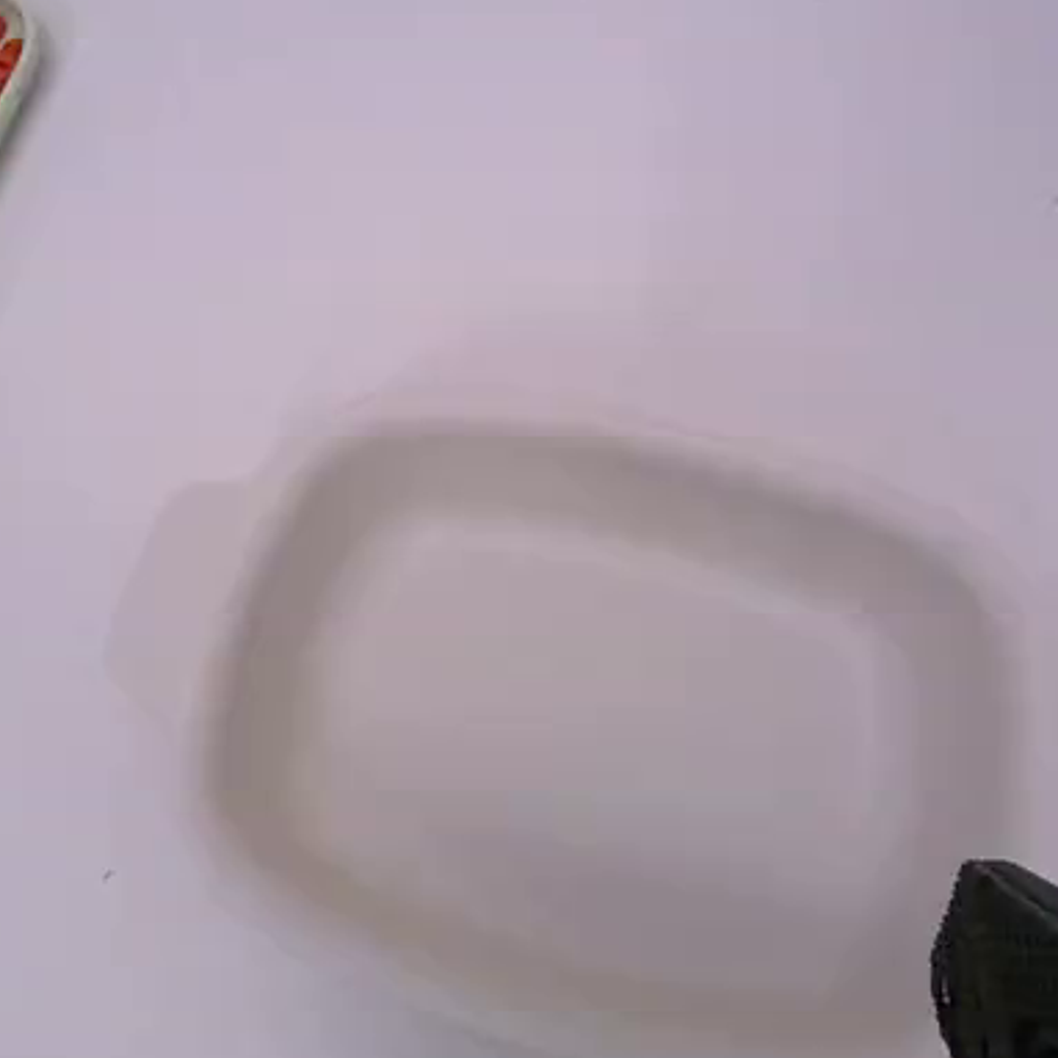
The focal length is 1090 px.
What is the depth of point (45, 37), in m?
0.392
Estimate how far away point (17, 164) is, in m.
0.371
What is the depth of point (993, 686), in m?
0.249
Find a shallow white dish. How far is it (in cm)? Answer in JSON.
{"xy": [614, 733], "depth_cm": 28.3}
